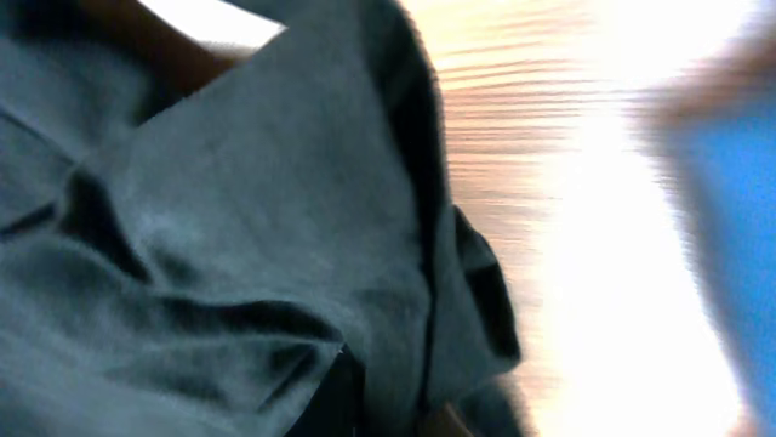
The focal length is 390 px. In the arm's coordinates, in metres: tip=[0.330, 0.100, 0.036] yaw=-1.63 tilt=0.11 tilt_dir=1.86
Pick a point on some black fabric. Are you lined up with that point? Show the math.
Black fabric: at (244, 206)
Going straight down, the gripper lands at: (398, 262)
Offset right in the picture ≈ -0.050 m
Offset up in the picture ≈ 0.019 m
Picture right, in the arm's axes = (cos(yaw), sin(yaw)) = (cos(-1.63), sin(-1.63)) = (-0.059, -0.998)
Picture up, in the arm's axes = (-sin(yaw), cos(yaw)) = (0.998, -0.059)
Move = offset right × picture right + offset up × picture up = -0.050 × (-0.059, -0.998) + 0.019 × (0.998, -0.059) = (0.022, 0.049) m
Target = tip + move = (0.330, 0.100) + (0.022, 0.049) = (0.352, 0.149) m
Distance to move = √(0.022² + 0.049²) = 0.054 m
Lined up (within 0.02 m)? 0.054 ≥ 0.02, so no
